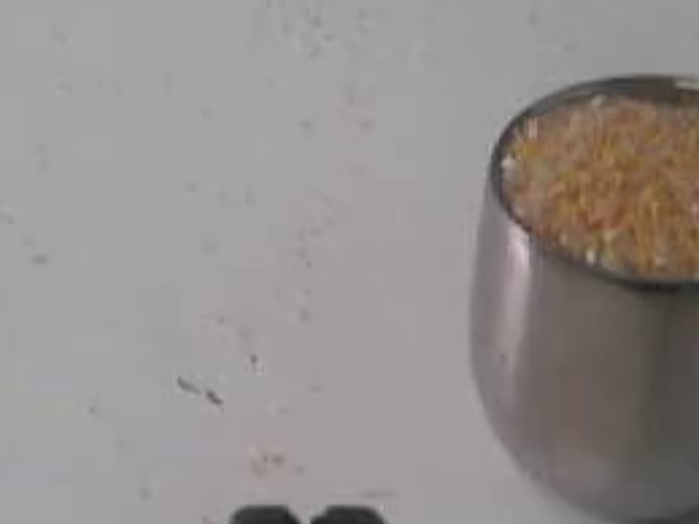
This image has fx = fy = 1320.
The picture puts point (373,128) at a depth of 412 mm.
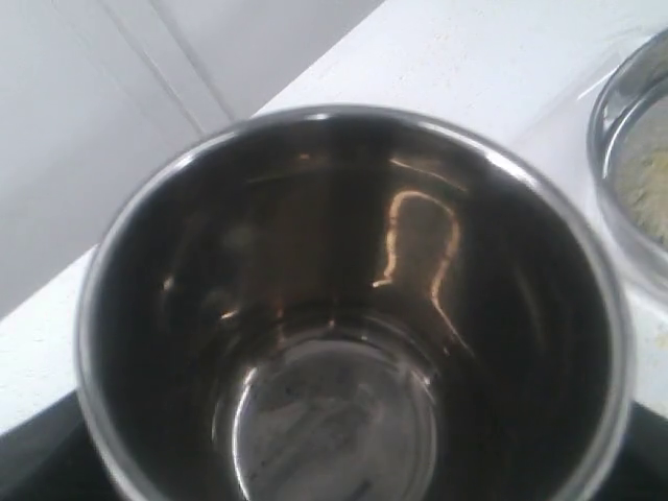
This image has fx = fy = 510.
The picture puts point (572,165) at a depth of 362 mm.
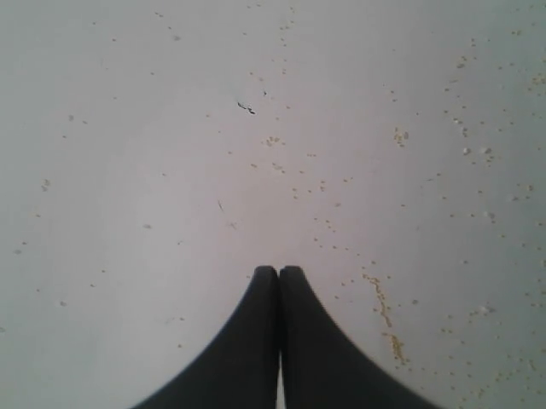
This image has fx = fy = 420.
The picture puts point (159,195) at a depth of 280 mm.
